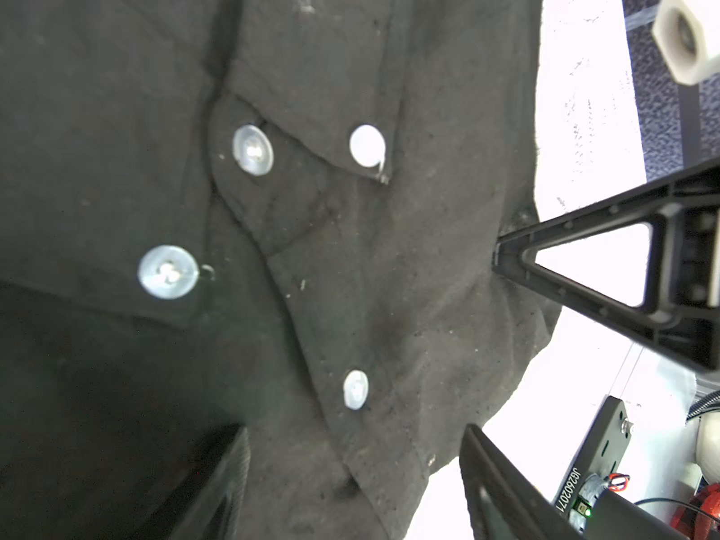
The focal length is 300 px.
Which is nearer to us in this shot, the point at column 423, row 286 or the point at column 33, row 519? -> point at column 33, row 519
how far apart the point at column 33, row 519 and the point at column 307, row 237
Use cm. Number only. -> 8.8
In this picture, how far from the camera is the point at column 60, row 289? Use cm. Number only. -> 6.3
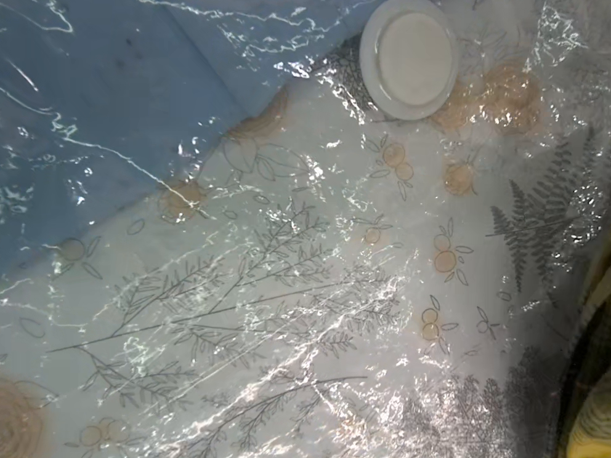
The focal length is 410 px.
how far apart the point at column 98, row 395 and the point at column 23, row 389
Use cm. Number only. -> 2.8
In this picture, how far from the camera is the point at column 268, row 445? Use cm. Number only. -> 21.0
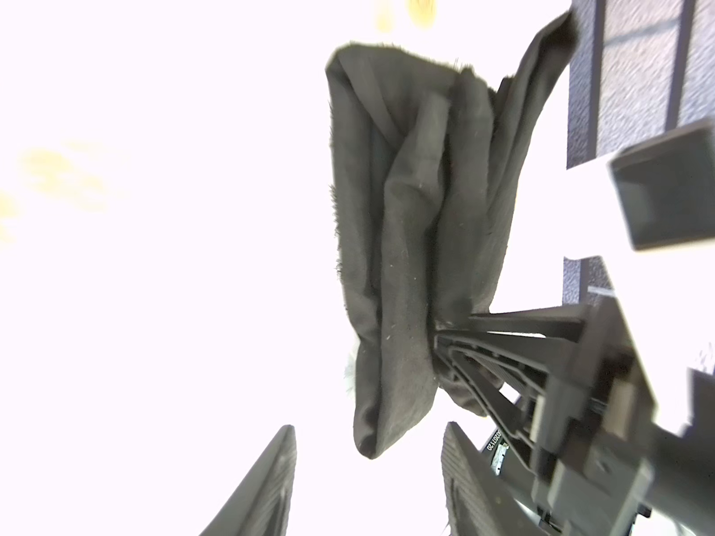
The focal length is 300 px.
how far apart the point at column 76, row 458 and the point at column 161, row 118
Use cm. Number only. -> 13.5
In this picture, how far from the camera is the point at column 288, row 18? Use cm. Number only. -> 15.0
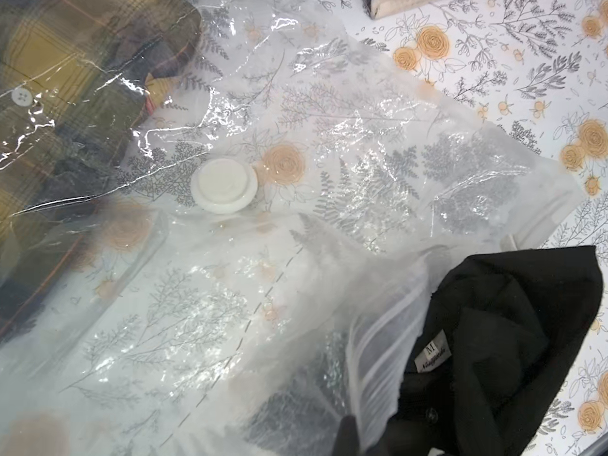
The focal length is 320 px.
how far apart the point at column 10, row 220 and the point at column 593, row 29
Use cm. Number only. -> 63.1
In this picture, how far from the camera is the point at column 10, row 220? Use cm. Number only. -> 28.5
